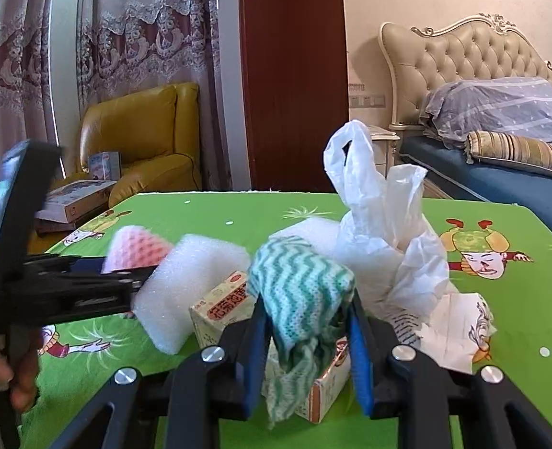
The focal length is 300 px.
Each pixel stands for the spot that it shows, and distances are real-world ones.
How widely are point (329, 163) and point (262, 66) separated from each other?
2.124 feet

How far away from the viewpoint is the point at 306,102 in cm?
72.1

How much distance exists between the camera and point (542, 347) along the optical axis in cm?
14.7

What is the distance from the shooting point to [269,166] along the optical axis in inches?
31.47

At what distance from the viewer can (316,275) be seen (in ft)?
0.366

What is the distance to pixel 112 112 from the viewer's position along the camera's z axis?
1.461 meters

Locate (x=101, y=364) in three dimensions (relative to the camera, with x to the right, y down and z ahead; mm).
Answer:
(-152, 117, 200)

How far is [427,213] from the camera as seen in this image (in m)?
0.393

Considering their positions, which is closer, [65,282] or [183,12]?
[65,282]

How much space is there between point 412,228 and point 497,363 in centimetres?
12.9

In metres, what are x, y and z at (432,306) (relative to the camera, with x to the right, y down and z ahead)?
(0.089, 0.048, 0.148)

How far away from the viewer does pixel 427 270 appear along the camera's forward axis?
156 mm

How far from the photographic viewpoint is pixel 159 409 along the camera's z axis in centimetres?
6.5

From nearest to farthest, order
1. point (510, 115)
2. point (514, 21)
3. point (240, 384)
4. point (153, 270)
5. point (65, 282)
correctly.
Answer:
1. point (240, 384)
2. point (65, 282)
3. point (153, 270)
4. point (510, 115)
5. point (514, 21)

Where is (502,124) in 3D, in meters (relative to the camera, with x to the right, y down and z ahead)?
(1.242, -0.570, 1.222)

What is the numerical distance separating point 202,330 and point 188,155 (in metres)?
1.462

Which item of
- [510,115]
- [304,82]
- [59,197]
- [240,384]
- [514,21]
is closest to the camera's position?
[240,384]

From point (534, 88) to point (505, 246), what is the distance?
1864mm

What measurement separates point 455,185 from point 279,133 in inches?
35.66

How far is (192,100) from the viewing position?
156.3cm

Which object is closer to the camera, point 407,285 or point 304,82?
point 407,285

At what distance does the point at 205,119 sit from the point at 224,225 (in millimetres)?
1488

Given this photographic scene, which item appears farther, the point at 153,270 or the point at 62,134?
the point at 62,134
